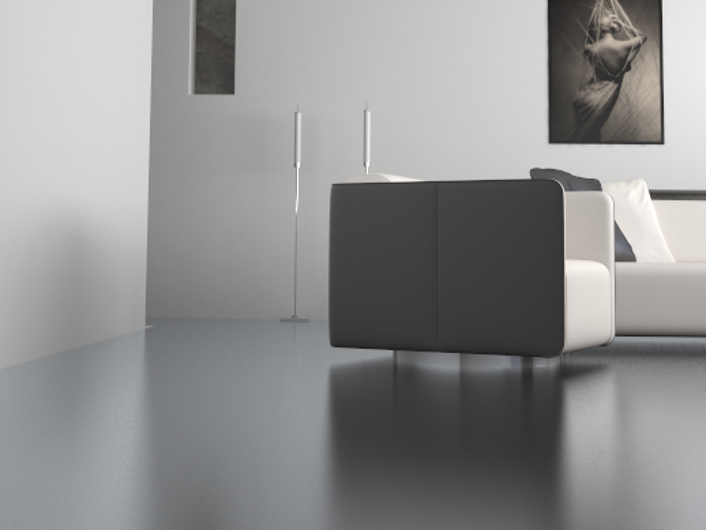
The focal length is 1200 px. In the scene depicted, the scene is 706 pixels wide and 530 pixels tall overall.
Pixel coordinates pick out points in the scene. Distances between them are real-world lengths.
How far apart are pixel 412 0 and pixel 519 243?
4072mm

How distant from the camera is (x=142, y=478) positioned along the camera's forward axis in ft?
6.48

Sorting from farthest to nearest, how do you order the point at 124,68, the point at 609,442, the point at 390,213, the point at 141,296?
the point at 141,296 > the point at 124,68 > the point at 390,213 > the point at 609,442

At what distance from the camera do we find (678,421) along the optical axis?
9.36 feet

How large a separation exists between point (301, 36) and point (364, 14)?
0.44 metres

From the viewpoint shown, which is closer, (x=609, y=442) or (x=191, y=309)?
(x=609, y=442)

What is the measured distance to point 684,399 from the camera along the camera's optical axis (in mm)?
3335

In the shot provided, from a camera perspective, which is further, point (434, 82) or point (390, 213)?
point (434, 82)

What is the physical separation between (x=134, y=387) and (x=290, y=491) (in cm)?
160

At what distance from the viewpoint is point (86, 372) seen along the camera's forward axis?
385cm

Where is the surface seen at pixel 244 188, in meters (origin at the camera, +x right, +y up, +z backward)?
(-0.72, 0.51, -7.92)

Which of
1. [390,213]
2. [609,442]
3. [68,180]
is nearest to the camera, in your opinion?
[609,442]

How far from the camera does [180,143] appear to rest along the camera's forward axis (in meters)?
7.92

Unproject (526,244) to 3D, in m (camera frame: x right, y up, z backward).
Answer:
(0.60, 0.07, -4.19)

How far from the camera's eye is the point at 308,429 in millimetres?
2598

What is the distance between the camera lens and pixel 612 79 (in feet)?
25.9

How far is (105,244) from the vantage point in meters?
5.47

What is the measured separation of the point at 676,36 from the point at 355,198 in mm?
4211

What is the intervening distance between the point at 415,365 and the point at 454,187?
0.65 m

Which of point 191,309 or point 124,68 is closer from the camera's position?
point 124,68

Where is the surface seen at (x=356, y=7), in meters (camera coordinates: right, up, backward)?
(0.02, 1.72, -7.91)

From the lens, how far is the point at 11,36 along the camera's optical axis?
393cm

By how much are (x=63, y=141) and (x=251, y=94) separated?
3.36 meters
